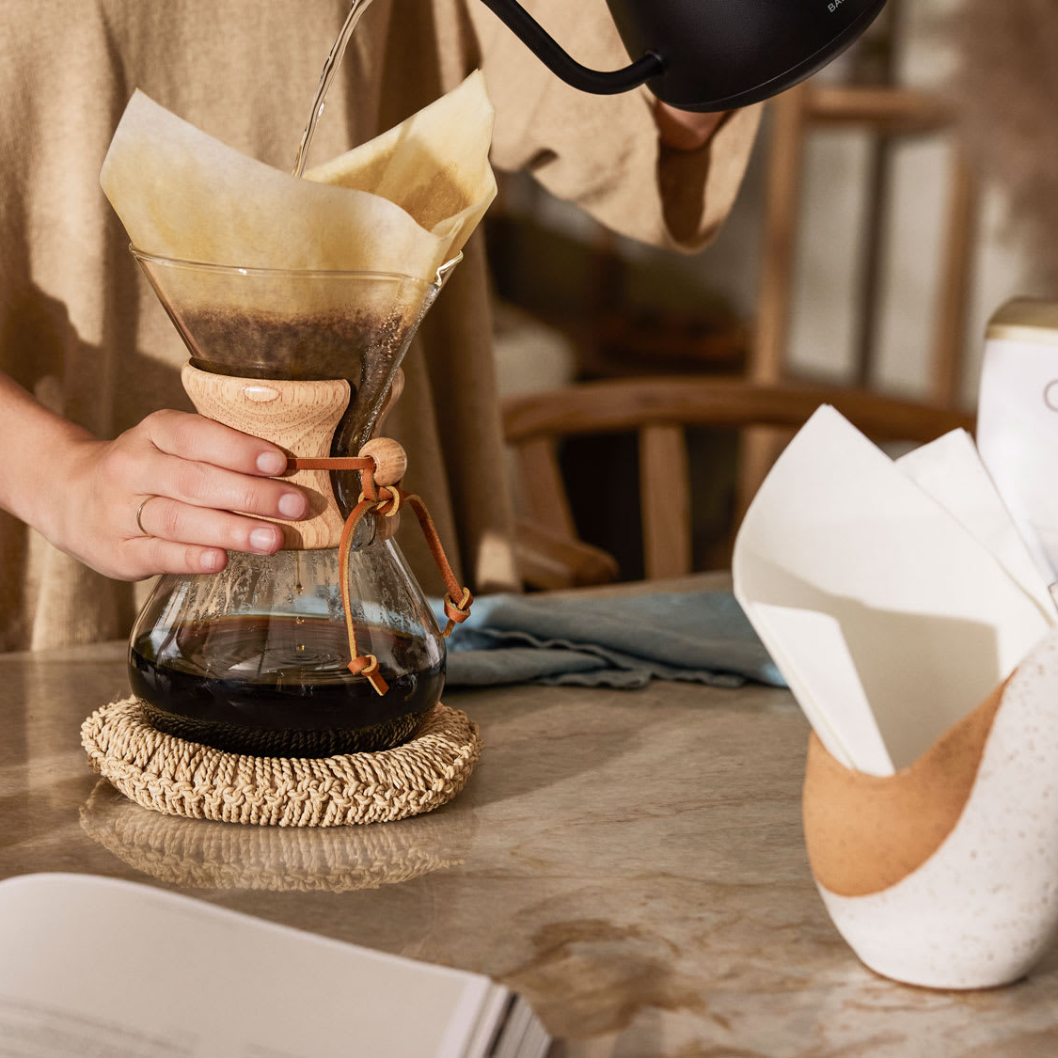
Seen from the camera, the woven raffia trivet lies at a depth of 1.039 meters.
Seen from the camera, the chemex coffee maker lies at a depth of 1.040 meters.
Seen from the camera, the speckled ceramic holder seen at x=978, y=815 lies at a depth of 0.878 meters.
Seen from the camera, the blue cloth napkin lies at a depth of 1.297 meters.
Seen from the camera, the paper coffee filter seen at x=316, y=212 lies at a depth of 0.972 meters.
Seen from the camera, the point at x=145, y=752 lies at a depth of 1.061 meters.
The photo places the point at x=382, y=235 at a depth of 0.981 meters.
